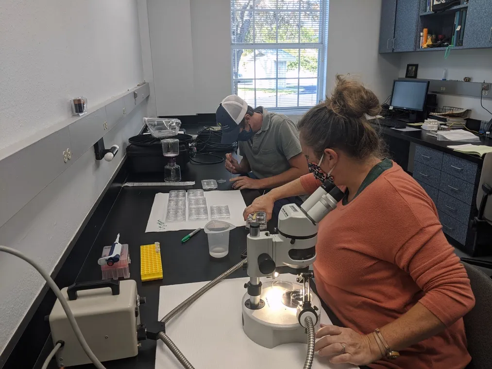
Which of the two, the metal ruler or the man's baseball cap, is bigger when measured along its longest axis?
The metal ruler
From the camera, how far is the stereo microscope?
1.21m
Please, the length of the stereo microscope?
0.45m
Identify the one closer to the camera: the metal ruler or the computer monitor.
The metal ruler
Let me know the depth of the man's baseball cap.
2.31m
